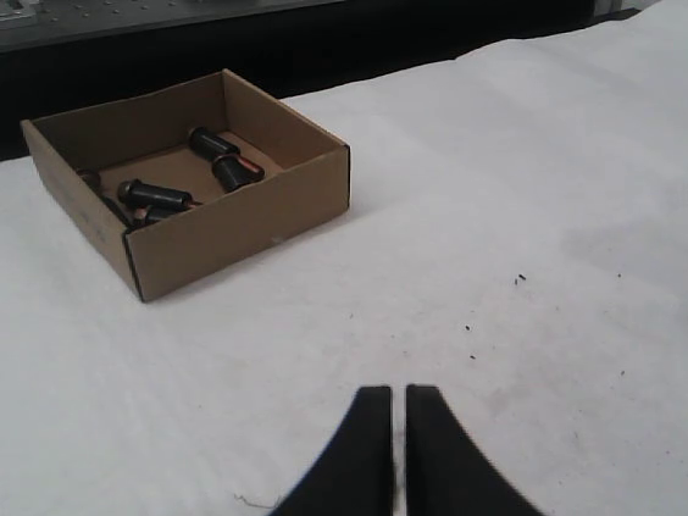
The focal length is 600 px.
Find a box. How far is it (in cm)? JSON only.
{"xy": [245, 225], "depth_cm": 35.2}
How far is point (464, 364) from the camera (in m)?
0.313
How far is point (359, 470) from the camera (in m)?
0.084
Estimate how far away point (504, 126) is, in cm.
52.5
